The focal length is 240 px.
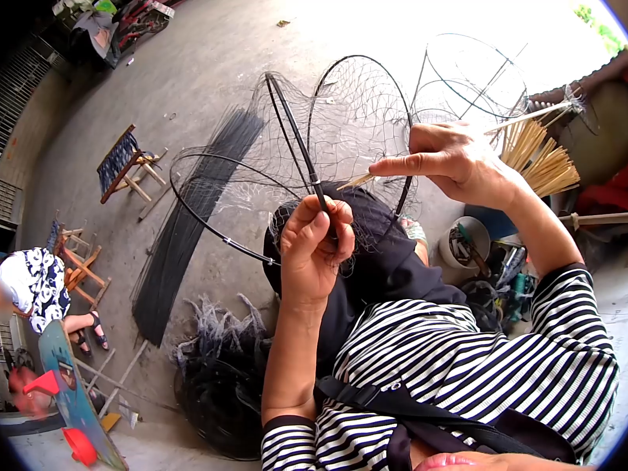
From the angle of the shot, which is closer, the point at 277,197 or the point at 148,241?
the point at 277,197

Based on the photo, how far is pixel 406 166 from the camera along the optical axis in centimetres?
19.3

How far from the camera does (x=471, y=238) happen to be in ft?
2.288

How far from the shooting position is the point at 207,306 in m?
0.810

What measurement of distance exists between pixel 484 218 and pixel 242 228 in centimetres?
90.2

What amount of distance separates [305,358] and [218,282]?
0.666 metres

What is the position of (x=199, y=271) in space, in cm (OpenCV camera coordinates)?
(-45.2, 14.3, 87.2)

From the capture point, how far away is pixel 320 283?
27.2 centimetres

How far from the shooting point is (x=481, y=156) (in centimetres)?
17.0

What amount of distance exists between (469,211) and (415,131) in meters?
0.710

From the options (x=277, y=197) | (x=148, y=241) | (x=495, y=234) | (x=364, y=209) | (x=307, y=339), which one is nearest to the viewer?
(x=307, y=339)

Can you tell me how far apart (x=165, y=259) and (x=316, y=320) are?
0.858m

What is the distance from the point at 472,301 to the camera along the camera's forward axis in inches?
26.44

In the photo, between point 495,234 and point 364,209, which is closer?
point 364,209

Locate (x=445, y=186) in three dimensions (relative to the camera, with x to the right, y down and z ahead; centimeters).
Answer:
(12.4, -4.6, 20.0)

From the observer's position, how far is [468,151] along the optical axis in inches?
6.58

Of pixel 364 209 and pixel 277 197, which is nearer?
pixel 364 209

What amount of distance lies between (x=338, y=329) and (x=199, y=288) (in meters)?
0.651

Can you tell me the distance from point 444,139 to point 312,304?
22.6cm

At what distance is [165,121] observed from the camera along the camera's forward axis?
1.119 metres

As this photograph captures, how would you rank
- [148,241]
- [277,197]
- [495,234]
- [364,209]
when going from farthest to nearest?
[148,241], [495,234], [277,197], [364,209]

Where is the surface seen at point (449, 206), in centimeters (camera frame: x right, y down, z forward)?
(48.9, -10.4, 77.2)

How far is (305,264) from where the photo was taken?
24.1 centimetres
